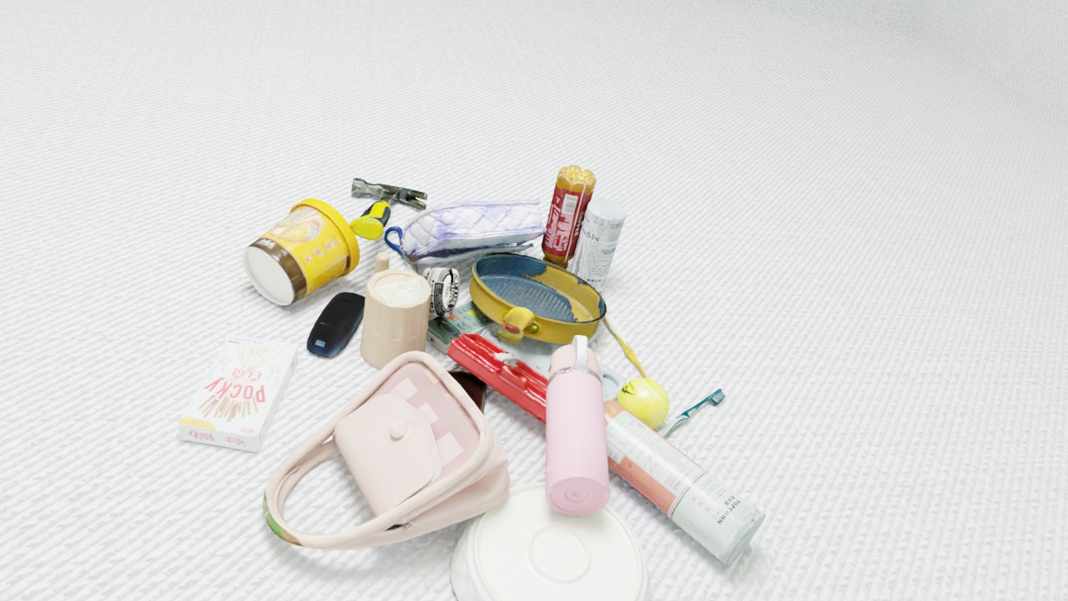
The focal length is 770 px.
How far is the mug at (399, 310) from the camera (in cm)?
98.1
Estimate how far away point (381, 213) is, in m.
1.126
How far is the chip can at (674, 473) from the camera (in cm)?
86.3
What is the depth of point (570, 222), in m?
1.133
